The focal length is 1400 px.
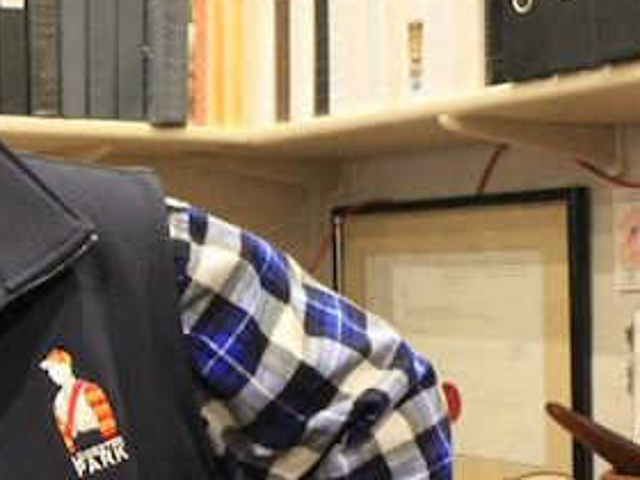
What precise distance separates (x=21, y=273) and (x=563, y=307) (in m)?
1.03

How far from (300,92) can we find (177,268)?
0.88 metres

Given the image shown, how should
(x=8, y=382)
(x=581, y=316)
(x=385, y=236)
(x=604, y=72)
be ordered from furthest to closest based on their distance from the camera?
(x=385, y=236)
(x=581, y=316)
(x=604, y=72)
(x=8, y=382)

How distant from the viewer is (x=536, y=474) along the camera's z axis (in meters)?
1.84

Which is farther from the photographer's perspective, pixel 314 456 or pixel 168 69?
pixel 168 69

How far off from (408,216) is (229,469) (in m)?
1.04

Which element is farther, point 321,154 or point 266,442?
point 321,154

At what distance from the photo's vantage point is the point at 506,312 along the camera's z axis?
2.03 metres

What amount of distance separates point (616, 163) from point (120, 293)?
0.93 meters

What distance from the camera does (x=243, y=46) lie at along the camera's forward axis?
2114mm

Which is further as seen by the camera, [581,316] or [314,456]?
[581,316]

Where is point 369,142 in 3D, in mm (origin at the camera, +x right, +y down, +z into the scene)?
(72, -145, 2090)

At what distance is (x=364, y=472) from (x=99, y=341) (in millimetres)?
243

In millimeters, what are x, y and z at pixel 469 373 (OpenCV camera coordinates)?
(216, 192, 2080)

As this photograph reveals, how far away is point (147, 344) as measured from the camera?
112cm

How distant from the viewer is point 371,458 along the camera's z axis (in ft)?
3.82

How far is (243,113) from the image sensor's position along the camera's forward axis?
2.11 m

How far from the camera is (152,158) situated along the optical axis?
225 cm

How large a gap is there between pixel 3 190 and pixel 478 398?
3.53ft

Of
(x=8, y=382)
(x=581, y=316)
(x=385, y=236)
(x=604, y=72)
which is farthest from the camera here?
(x=385, y=236)

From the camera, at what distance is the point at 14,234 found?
111 cm

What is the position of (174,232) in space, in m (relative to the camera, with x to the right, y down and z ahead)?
(-0.12, -0.01, 1.17)

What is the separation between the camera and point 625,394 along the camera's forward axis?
73.0 inches
